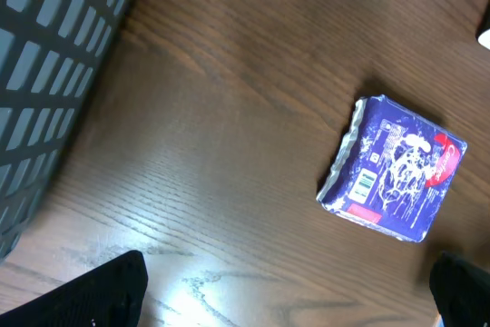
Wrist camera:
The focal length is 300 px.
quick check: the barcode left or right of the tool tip Looks like right.
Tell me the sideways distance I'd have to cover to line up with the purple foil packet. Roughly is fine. Probably 11 centimeters to the right.
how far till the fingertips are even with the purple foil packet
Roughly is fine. The purple foil packet is 20 centimeters ahead.
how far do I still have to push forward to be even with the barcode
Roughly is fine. Approximately 19 centimeters.
